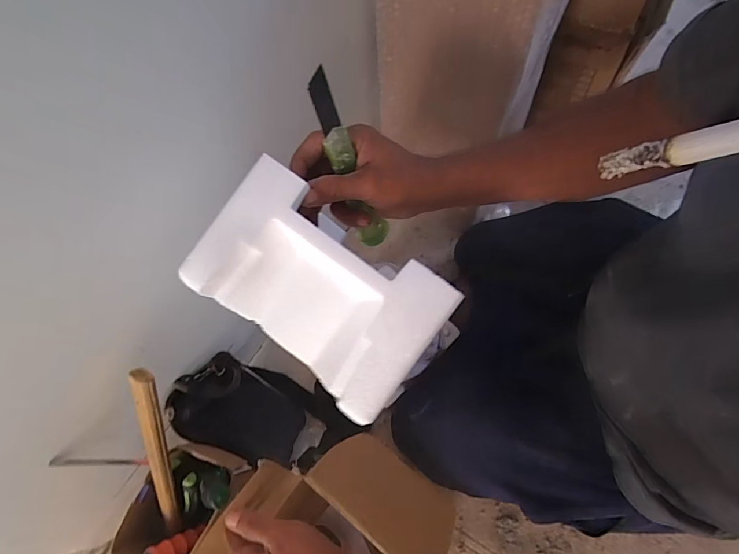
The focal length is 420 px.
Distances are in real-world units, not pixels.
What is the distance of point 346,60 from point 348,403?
0.600m

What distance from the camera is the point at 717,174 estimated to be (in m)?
0.260

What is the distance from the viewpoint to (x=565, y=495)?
0.475 m

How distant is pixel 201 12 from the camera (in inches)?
22.93

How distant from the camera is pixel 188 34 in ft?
2.019

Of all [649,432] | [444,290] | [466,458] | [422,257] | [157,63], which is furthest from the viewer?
[422,257]

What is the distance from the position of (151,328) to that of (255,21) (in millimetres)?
459

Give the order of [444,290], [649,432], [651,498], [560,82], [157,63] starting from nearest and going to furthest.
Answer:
[444,290] → [649,432] → [651,498] → [157,63] → [560,82]

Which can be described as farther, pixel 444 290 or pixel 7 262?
pixel 7 262

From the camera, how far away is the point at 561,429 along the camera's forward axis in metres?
0.488

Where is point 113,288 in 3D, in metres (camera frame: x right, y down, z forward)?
(-0.322, 0.015, 0.528)

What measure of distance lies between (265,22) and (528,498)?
72.6 cm

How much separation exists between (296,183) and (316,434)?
524 mm

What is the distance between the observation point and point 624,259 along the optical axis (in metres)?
0.362

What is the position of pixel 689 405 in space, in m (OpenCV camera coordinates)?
(0.204, 0.082, 0.269)

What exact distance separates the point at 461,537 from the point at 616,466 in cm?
31.8

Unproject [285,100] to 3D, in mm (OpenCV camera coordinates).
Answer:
(-156, -326, 777)

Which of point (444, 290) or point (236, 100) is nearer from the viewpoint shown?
point (444, 290)

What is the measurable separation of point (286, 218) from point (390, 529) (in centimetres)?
42.2

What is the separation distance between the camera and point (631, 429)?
1.278 ft

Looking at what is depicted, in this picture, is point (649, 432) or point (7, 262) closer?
point (649, 432)

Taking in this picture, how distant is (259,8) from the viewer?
22.88 inches

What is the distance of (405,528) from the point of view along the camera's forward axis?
1.732 ft
